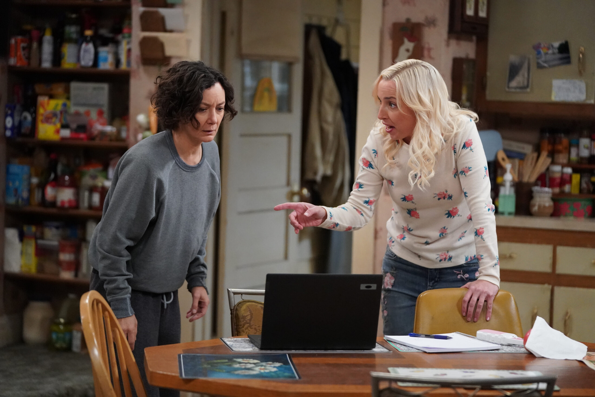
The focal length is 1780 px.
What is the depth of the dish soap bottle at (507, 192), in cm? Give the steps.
Edge pixels: (507, 163), (506, 215)
True size ≈ 21.7 cm
Size in pixels = √((507 - 506)² + (215 - 163)²) = 52 px
Depth = focal length · true size / size in pixels = 1780 · 21.7 / 52 = 742.8 cm
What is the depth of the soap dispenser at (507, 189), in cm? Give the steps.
Edge pixels: (508, 163), (506, 215)
True size ≈ 21.8 cm
Size in pixels = √((508 - 506)² + (215 - 163)²) = 52 px
Depth = focal length · true size / size in pixels = 1780 · 21.8 / 52 = 746.2 cm
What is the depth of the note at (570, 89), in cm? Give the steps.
Edge pixels: (551, 90), (586, 91)
True size ≈ 14.3 cm
Size in pixels = √((586 - 551)² + (91 - 90)²) = 35 px
Depth = focal length · true size / size in pixels = 1780 · 14.3 / 35 = 727.3 cm
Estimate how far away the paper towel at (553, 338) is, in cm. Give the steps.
Edge pixels: (532, 327), (582, 358)
True size ≈ 16.8 cm
Size in pixels = √((582 - 532)² + (358 - 327)²) = 59 px
Depth = focal length · true size / size in pixels = 1780 · 16.8 / 59 = 506.8 cm
